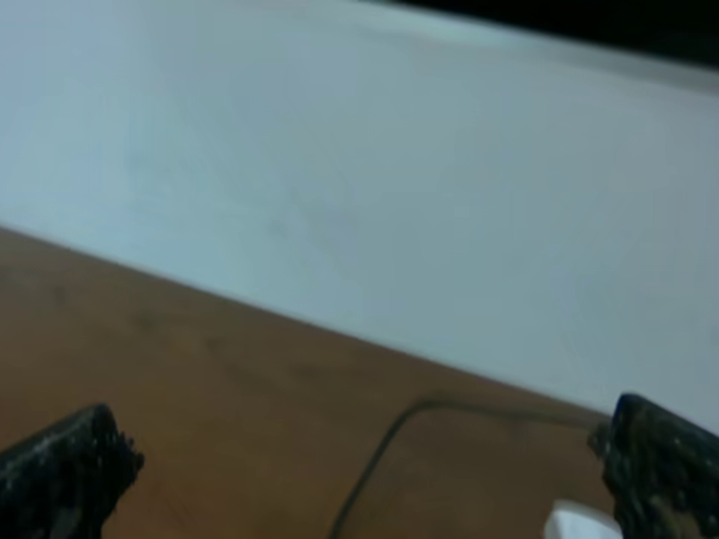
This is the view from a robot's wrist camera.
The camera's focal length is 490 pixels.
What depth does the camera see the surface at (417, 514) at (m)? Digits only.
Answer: 0.389
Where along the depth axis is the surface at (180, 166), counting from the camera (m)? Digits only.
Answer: 0.591
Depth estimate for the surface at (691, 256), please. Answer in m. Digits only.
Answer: 0.510
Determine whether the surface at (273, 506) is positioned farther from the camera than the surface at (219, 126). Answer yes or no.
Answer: No
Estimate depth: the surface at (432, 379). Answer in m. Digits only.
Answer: 0.567
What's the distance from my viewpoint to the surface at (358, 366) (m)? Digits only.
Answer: 0.567
